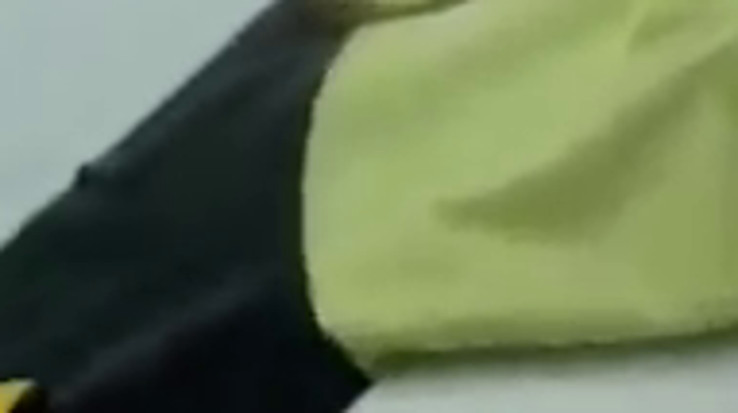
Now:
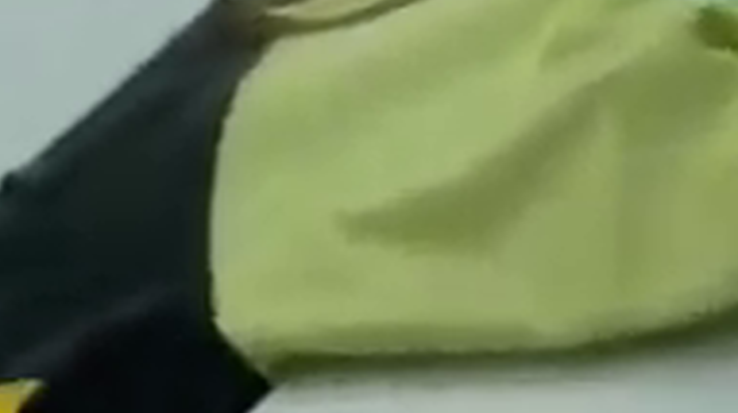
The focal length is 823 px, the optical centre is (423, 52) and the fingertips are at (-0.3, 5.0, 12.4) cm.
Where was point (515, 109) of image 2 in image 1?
[609, 92]
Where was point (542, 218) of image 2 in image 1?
[646, 202]
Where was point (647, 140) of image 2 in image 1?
out of view
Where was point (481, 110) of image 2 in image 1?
[573, 93]
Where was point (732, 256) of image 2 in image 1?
out of view
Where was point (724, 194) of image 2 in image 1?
out of view
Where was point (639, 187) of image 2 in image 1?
out of view
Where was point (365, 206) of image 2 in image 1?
[463, 192]
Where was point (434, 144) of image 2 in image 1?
[528, 128]
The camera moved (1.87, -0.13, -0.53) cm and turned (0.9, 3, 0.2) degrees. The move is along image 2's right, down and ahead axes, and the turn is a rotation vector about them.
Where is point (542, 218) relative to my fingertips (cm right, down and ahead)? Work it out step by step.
In image 1: (646, 202)
Lens distortion: too large to triangulate
Depth: about 27.5 cm
Right of the camera: about 4.1 cm
Down from the camera: about 5.7 cm
Offset = (right, down, depth) - fingertips = (4.1, 5.7, 27.5) - (-0.3, 5.0, 12.4) = (4.4, 0.7, 15.1) cm
Between the fingers? no
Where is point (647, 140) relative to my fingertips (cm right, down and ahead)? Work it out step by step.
In image 1: out of view, so can't triangulate
Depth: about 28.5 cm
Right of the camera: about 8.0 cm
Down from the camera: about 3.2 cm
Offset = (right, down, depth) - fingertips = (8.0, 3.2, 28.5) - (-0.3, 5.0, 12.4) = (8.3, -1.8, 16.1) cm
Between the fingers? no
